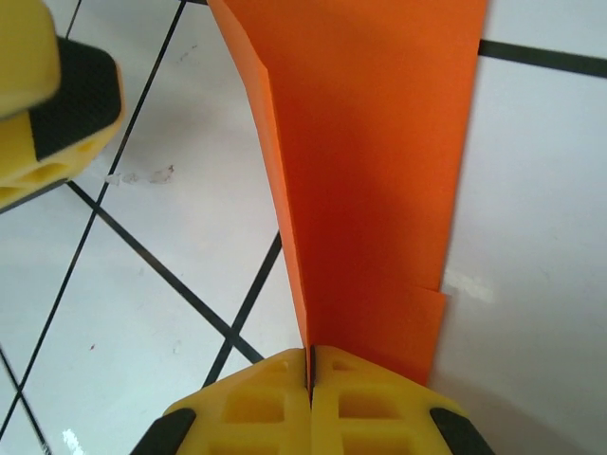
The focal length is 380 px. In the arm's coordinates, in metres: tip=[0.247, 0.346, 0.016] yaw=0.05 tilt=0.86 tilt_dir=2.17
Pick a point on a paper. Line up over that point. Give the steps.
Paper: pixel (371, 141)
Spot straight below the gripper: (324, 367)
Offset right in the image ~ 0.019 m
Offset up in the image ~ 0.058 m
Image right, in the arm's axes = (cos(yaw), sin(yaw)) = (cos(0.05), sin(0.05)) = (0.999, 0.050)
Image up, in the arm's axes = (-sin(yaw), cos(yaw)) = (-0.050, 0.999)
Move = offset right * image right + offset up * image up = 0.019 * (0.999, 0.050) + 0.058 * (-0.050, 0.999) = (0.016, 0.059) m
New position = tip + move = (0.247, 0.346) + (0.016, 0.059) = (0.263, 0.405) m
Distance to move = sqrt(0.016**2 + 0.059**2) = 0.061 m
Lined up to begin with (within 0.02 m)? 0.061 >= 0.02, so no
